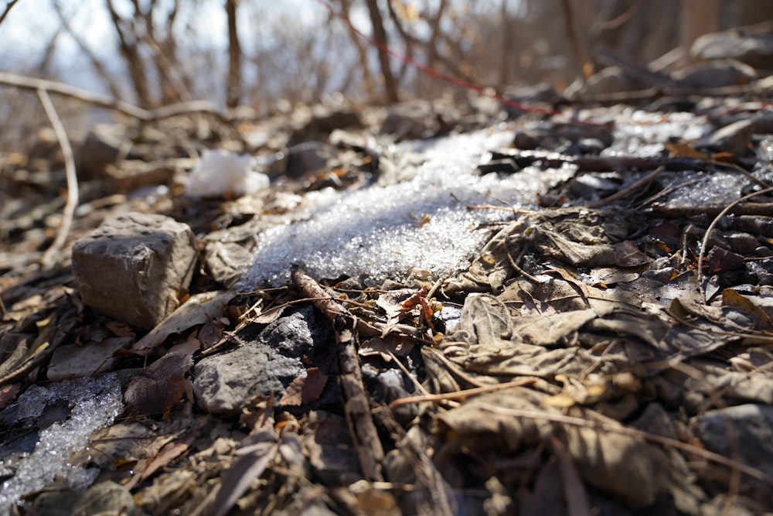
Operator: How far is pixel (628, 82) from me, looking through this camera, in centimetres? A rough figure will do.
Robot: Around 60cm.
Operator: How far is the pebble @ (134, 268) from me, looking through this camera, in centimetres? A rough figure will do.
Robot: Around 28cm.
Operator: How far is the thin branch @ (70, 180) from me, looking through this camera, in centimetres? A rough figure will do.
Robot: Around 50cm.
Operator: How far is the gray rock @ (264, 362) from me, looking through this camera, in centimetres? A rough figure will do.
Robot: Around 24cm.
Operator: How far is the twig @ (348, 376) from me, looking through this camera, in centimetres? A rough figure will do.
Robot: Around 22cm.
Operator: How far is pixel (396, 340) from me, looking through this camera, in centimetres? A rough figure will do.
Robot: Around 25cm.
